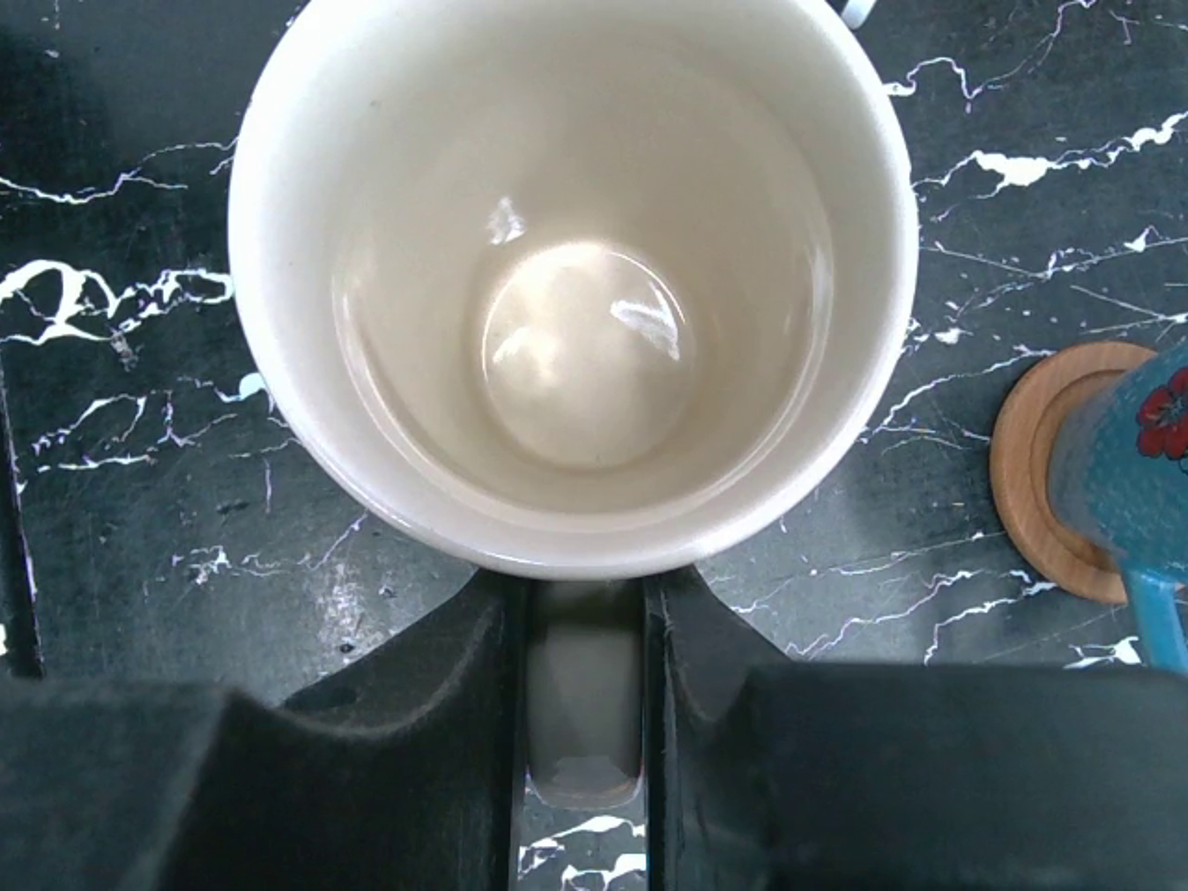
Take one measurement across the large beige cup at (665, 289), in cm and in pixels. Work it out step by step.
Physical size ≈ 8.8 cm
Endpoints: (238, 289), (912, 289)
Apparent size = 912 - 238 = 674 px
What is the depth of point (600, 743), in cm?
11.4
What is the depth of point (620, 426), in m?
0.15
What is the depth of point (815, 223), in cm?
12.4
